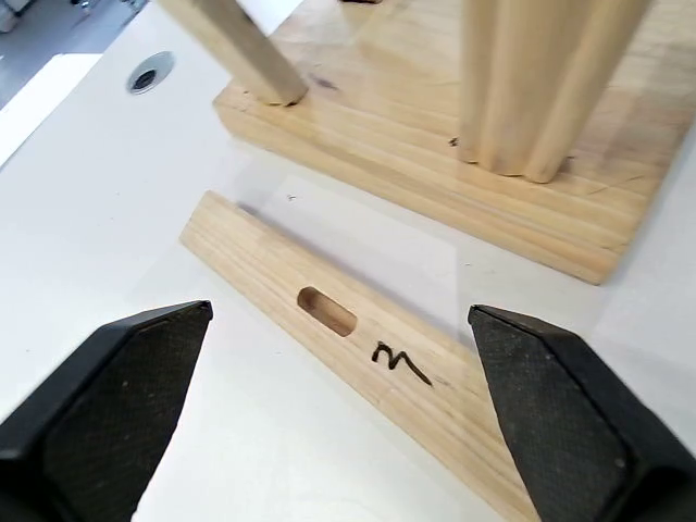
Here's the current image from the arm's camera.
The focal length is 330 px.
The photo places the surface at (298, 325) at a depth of 14.0 cm.
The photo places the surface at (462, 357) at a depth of 11.4 cm.
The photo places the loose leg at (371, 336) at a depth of 12.6 cm.
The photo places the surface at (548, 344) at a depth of 6.5 cm.
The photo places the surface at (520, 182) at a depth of 13.0 cm.
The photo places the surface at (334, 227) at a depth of 18.1 cm.
